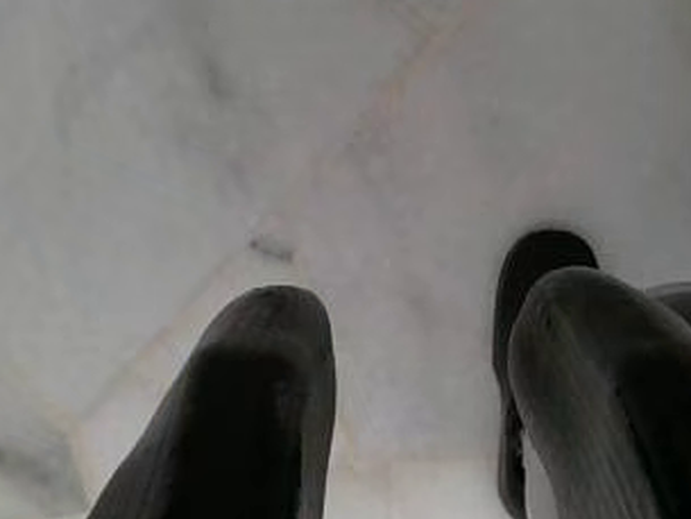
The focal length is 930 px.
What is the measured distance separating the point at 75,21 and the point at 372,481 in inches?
15.51

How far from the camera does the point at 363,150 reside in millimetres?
650

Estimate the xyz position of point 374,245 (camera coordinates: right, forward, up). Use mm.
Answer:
(20, 650, 9)

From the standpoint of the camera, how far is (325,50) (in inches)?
25.70

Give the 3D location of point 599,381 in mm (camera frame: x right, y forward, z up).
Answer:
(21, 75, -10)

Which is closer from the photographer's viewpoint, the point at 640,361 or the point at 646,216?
the point at 640,361

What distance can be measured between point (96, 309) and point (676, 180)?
419mm

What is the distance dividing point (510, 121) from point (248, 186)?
18.9cm

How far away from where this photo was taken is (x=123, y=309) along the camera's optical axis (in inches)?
26.72

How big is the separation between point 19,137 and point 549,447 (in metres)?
0.657

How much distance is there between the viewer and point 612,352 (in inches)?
3.04

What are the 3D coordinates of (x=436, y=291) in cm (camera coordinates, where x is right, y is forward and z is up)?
(6.3, 64.5, -2.2)

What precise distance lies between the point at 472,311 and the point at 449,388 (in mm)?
56

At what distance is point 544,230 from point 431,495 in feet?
0.656

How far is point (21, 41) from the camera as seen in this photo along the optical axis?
0.684m

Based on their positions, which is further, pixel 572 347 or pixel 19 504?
pixel 19 504

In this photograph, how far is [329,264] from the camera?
655 millimetres

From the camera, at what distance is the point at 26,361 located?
691mm

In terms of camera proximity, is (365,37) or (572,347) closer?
(572,347)

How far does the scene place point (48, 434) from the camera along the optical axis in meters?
0.689

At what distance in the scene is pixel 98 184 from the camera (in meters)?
0.679
